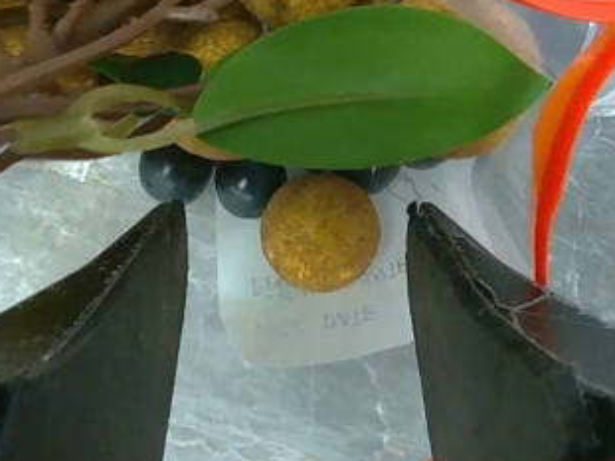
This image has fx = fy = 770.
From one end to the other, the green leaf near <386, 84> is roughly four centimetres.
